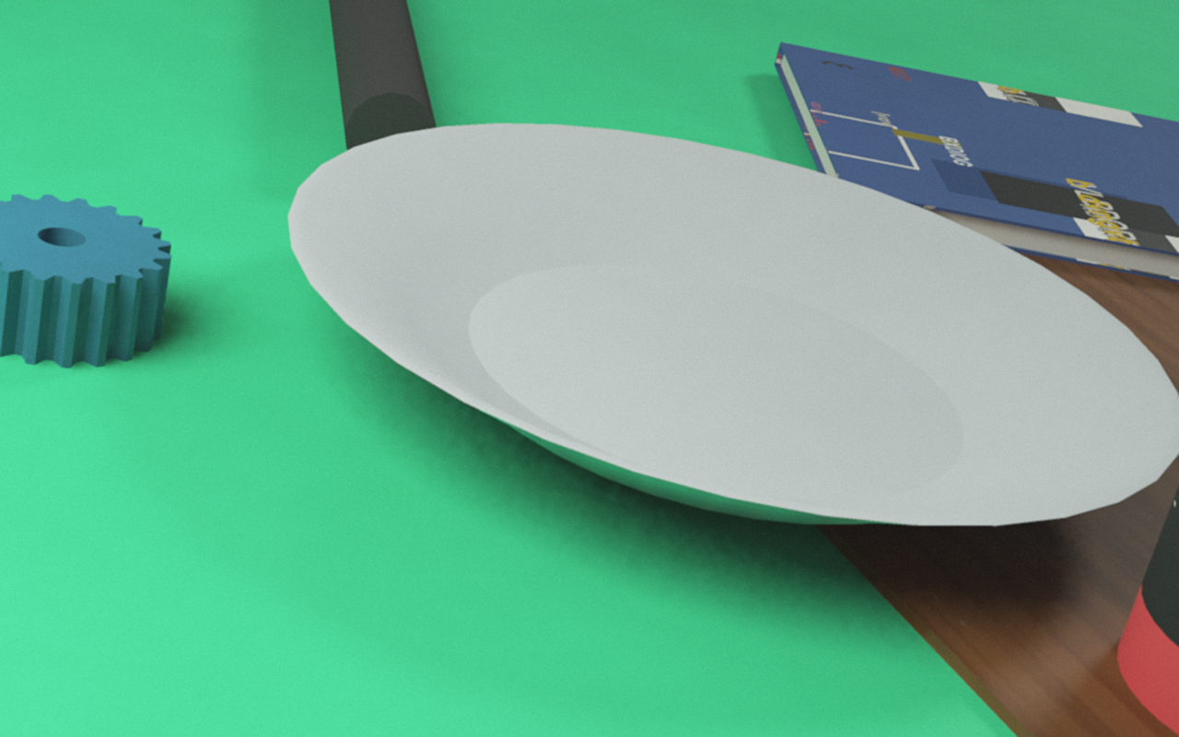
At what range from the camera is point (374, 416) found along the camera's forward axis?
1.425 ft

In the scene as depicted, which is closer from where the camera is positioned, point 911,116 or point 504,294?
point 504,294

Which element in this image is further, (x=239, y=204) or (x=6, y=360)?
(x=239, y=204)

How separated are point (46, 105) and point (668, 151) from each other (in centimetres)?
16.9

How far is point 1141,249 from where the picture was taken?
61.4cm

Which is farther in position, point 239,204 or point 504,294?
point 239,204

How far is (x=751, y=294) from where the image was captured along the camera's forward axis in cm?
52.5

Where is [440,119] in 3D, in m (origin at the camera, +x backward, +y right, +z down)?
(-0.619, -0.045, -0.075)

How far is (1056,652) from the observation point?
40.0 cm

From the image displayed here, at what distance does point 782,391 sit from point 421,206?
0.10 meters

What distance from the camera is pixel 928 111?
698 millimetres

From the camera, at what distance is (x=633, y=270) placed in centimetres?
52.2

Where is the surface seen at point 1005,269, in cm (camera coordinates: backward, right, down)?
(-52.8, 10.7, -2.5)

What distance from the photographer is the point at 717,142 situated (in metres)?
0.66

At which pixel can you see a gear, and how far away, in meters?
(78, 282), 0.417 meters

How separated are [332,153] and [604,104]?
0.12 meters

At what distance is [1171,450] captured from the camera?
0.44 m

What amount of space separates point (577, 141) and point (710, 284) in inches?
2.18
